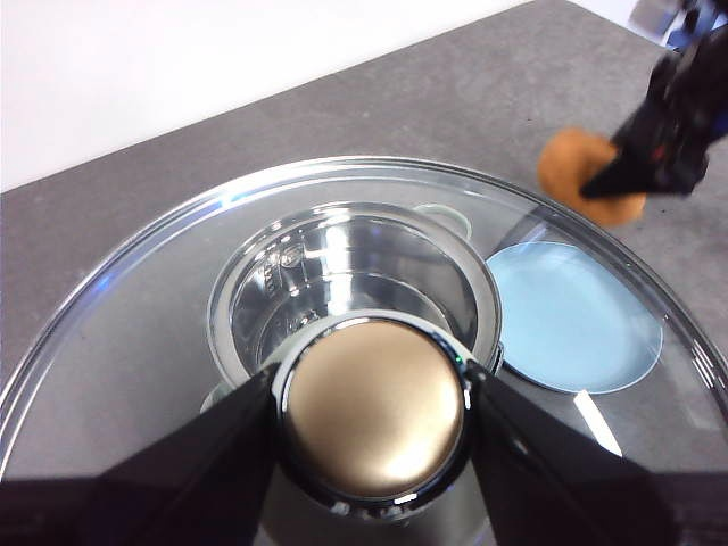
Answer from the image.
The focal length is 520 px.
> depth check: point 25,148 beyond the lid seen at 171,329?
Yep
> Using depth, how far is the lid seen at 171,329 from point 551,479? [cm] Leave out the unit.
55.0
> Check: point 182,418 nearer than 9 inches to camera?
Nope
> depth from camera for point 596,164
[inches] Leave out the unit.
18.1
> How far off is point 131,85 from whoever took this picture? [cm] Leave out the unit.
71.8
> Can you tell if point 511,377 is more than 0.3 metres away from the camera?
Yep
